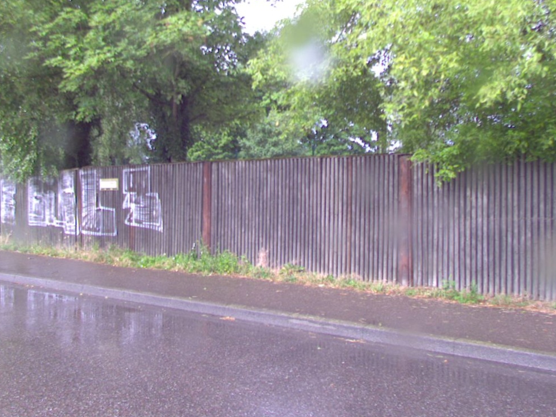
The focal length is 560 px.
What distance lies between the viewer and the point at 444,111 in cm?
869

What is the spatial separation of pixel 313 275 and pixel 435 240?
2107 mm

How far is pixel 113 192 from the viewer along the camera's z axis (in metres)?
12.4

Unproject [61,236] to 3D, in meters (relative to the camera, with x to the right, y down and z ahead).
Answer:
(-5.29, 0.66, 13.62)

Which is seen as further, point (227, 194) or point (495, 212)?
point (227, 194)

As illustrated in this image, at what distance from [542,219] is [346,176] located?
116 inches

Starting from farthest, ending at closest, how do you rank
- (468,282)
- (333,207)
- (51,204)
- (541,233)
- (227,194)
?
(51,204)
(227,194)
(333,207)
(468,282)
(541,233)

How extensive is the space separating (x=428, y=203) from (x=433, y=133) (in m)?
1.08

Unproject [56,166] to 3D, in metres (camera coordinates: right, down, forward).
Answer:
(-6.50, -1.19, 16.24)

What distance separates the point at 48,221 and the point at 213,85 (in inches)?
215

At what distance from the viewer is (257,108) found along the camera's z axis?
15151mm

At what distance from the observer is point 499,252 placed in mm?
7956

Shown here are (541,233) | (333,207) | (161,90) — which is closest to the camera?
(541,233)

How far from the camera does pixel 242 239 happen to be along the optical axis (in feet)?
34.2

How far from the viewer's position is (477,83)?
7827 millimetres

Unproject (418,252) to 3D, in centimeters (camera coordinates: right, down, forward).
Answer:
(211, 65, 865)

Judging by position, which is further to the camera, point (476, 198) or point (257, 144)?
point (257, 144)

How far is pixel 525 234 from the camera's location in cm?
779

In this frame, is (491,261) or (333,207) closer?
(491,261)

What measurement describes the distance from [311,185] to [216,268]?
2275 mm

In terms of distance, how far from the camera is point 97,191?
1272 cm

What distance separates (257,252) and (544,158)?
4900 millimetres

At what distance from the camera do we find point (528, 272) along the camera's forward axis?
7735mm
